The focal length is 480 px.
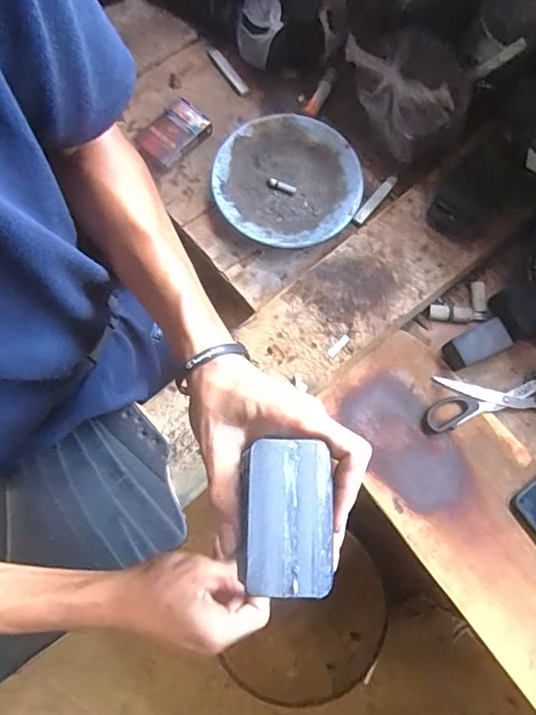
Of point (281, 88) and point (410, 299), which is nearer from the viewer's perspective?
point (410, 299)

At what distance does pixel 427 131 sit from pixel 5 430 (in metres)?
0.58

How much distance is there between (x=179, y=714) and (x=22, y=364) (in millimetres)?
1198

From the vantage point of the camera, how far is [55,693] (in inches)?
47.13

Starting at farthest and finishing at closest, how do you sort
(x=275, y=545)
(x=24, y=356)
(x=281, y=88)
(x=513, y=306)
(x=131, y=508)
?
(x=281, y=88), (x=513, y=306), (x=131, y=508), (x=24, y=356), (x=275, y=545)

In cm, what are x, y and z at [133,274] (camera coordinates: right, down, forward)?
(-10.6, -6.5, 38.7)

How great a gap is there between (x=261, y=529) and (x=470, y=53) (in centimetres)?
69.1

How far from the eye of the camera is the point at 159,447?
0.56 metres

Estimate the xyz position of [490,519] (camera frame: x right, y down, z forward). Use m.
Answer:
(0.262, 0.191, 0.563)

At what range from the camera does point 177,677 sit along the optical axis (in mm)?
1193

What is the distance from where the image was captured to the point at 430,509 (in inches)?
22.15

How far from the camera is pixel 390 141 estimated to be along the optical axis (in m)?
0.64

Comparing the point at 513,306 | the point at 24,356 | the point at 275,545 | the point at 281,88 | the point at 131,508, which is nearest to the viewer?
the point at 275,545

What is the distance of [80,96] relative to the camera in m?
0.32

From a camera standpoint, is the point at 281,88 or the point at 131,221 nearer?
the point at 131,221

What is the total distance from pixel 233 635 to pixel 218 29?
2.473 feet

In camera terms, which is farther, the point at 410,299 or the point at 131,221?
the point at 410,299

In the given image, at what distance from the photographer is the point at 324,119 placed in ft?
2.14

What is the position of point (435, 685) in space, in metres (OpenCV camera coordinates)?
(0.429, 0.842, 1.223)

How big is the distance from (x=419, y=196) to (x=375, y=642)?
808 mm

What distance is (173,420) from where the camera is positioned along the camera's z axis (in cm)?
57.3

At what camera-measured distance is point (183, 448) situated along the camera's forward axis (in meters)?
0.56

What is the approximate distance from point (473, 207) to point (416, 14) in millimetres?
299
